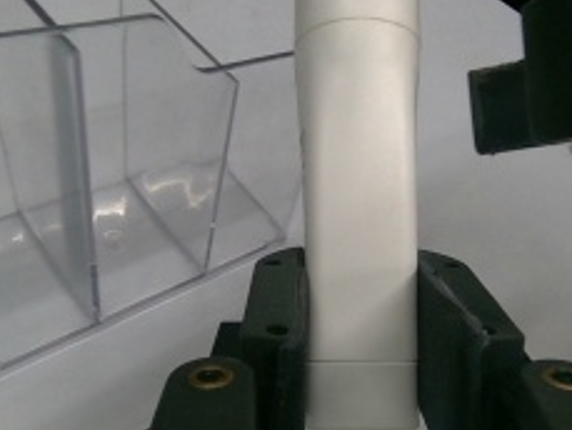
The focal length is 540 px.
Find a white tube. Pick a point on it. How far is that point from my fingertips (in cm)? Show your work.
Where the fingertips would meet: pixel (366, 328), depth ~ 11.4 cm
White tube: pixel (358, 26), depth ~ 8.9 cm
Ahead = object depth - fingertip depth = 8.9 - 11.4 = -2.5 cm
Right of the fingertips ~ -0.3 cm
Down from the fingertips ~ -5.1 cm
Distance = sqrt(ahead**2 + right**2 + down**2) = sqrt((-2.5)**2 + (-0.3)**2 + (-5.1)**2) = 5.7 cm
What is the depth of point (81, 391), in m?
0.163
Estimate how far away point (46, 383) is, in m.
0.162
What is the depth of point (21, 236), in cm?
12.9
